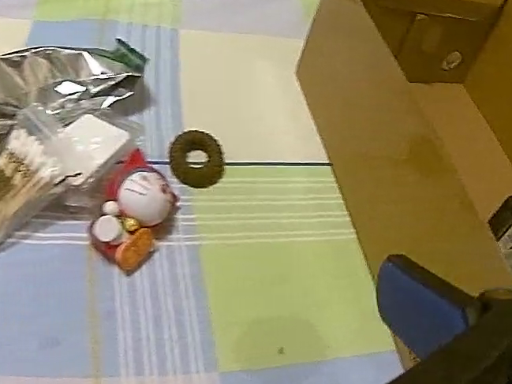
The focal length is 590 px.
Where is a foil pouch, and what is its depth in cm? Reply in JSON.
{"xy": [67, 82], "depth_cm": 46.3}
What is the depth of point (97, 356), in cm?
33.6
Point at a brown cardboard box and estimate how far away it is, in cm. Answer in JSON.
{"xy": [444, 103], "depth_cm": 57.8}
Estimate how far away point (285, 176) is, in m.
0.473
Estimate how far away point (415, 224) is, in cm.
35.6
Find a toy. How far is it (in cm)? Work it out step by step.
Pixel: (142, 199)
Edge pixels: (108, 258), (154, 169)
Size in pixels = √((154 − 108)² + (258 − 169)²) = 100 px
Real size ≈ 6.6 cm
Distance = focal length × real size / size in pixels = 590 × 6.6 / 100 = 38.9 cm
